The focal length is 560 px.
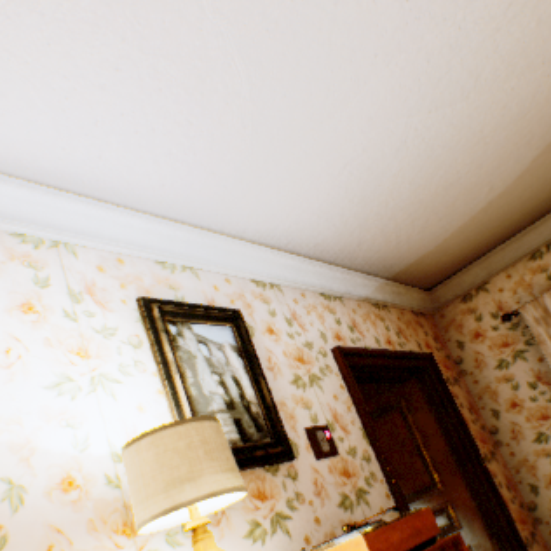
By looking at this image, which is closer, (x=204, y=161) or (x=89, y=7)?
(x=89, y=7)

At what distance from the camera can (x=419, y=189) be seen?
414 centimetres

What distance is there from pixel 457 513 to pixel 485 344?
181 centimetres

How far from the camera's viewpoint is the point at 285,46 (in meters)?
2.66

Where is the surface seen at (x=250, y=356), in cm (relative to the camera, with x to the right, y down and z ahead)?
(-14, 50, 335)

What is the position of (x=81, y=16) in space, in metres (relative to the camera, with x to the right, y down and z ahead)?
(-0.70, -0.94, 2.25)

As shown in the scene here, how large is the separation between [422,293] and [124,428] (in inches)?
162

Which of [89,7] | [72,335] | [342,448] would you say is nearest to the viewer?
[89,7]

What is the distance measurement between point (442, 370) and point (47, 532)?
4.24 m

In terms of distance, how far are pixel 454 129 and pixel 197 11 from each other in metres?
1.94

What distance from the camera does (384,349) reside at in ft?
15.2

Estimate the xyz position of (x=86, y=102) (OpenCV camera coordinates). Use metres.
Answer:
(-0.80, -0.72, 2.57)

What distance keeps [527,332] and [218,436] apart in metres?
4.29

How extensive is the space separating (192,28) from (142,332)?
1424mm

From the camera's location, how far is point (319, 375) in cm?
384

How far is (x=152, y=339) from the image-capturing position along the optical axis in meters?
2.89

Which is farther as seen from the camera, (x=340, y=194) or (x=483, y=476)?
(x=483, y=476)

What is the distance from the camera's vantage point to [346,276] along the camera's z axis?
481 centimetres

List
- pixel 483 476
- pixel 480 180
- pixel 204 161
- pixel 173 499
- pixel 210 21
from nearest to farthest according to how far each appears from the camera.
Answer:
1. pixel 173 499
2. pixel 210 21
3. pixel 204 161
4. pixel 480 180
5. pixel 483 476

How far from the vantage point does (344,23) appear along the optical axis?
8.74ft

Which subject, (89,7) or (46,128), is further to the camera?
(46,128)

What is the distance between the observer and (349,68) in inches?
114

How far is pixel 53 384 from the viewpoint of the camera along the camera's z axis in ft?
7.85
